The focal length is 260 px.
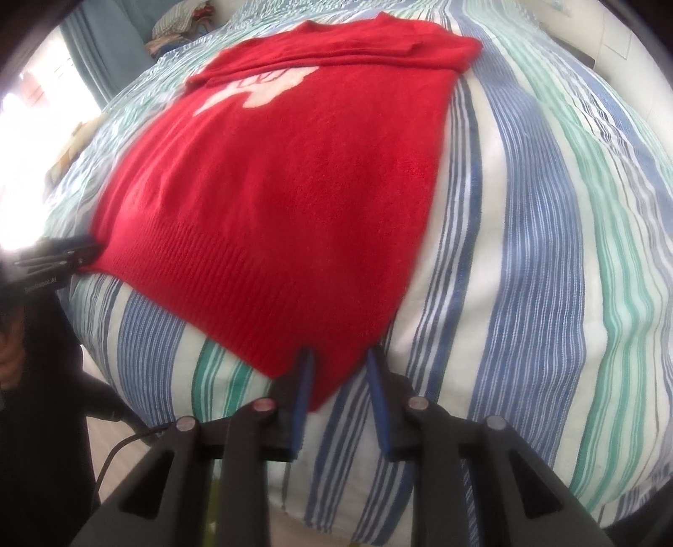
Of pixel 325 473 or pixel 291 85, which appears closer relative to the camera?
pixel 325 473

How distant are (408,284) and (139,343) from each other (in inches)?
6.01

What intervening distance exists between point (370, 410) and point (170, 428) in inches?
3.01

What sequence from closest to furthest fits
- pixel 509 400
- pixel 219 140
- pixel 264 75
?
pixel 509 400 → pixel 219 140 → pixel 264 75

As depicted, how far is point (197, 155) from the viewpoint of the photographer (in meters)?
0.15

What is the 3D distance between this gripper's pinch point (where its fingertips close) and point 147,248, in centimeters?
14.0

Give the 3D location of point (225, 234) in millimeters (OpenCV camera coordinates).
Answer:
(-59, -29, 123)

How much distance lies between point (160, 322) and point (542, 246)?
0.20 m

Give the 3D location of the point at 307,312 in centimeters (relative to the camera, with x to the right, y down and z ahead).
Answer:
(-1.4, 0.9, 11.1)

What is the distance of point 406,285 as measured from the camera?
106mm

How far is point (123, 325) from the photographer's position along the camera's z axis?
0.396ft

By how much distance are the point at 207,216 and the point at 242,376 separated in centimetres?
8.9

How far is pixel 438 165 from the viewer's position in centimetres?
11.9

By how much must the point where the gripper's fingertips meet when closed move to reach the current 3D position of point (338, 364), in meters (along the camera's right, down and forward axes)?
(-0.001, -0.005, -0.024)

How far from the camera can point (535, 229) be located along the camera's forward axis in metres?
0.10

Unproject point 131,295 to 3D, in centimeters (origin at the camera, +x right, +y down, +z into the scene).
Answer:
(-13.2, 0.3, 12.6)

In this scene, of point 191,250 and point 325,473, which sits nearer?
point 325,473

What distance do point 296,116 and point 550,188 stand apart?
0.17 metres

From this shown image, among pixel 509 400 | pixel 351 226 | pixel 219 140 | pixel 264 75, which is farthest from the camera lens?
pixel 264 75

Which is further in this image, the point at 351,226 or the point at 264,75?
the point at 264,75

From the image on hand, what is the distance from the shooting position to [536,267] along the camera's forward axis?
94mm

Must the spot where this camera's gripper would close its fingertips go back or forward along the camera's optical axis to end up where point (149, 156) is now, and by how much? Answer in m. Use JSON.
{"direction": "forward", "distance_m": 0.049}

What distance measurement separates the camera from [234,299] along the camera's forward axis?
115 mm

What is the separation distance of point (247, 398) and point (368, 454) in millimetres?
60

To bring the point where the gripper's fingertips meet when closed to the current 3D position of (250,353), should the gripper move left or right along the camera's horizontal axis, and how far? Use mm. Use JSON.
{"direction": "left", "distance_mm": 41}

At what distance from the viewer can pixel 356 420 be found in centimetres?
9.7

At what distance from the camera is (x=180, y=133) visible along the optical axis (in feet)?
0.57
